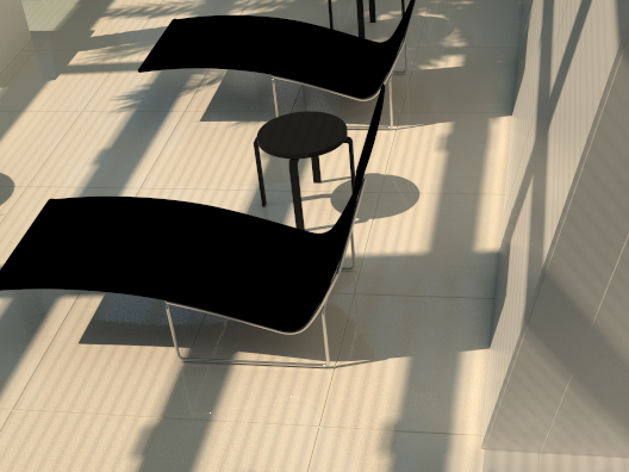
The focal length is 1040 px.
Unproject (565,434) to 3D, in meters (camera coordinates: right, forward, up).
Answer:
(1.16, 4.71, -0.90)

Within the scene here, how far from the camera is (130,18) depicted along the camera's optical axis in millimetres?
9926

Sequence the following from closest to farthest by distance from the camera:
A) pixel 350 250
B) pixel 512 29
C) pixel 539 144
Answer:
pixel 539 144 < pixel 350 250 < pixel 512 29

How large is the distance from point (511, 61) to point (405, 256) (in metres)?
2.78

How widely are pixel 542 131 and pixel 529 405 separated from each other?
1532 millimetres

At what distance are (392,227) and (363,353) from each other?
1257 millimetres

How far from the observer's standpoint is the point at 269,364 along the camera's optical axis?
5524mm

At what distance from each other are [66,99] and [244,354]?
374cm

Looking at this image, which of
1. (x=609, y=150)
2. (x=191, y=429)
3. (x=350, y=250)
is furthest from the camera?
(x=350, y=250)

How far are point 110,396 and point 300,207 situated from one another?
1.80 metres

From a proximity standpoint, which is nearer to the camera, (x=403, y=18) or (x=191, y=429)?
(x=191, y=429)

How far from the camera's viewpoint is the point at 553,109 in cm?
525

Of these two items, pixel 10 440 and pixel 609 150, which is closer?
pixel 609 150

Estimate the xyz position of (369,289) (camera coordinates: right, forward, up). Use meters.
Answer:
(0.32, 6.06, -0.31)

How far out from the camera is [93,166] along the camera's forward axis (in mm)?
7622

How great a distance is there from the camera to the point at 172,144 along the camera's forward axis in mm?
7795

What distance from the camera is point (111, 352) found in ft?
18.9

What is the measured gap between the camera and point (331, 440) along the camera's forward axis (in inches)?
197

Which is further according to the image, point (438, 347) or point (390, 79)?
point (390, 79)

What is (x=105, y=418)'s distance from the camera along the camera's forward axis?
17.3 ft

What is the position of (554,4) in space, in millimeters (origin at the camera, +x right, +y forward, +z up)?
(1414, 6502, 1326)

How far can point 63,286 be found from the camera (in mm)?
5497

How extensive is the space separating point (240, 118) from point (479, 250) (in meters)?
2.51
